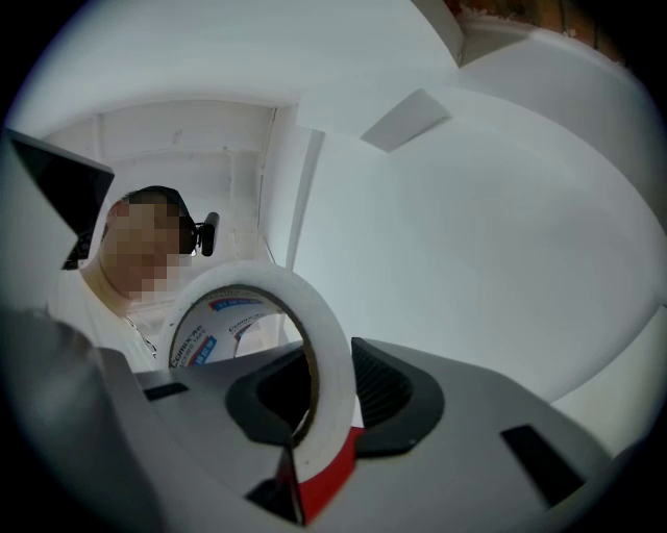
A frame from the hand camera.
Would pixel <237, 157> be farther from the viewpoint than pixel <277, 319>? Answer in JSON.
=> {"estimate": false}
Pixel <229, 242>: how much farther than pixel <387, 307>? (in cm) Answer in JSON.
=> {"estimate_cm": 146.5}
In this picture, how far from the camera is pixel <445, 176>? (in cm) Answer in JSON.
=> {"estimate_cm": 34.2}
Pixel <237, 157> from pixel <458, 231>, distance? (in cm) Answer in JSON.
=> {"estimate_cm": 199.2}
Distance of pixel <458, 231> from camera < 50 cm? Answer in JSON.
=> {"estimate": true}
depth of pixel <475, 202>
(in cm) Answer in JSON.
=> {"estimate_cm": 29.8}
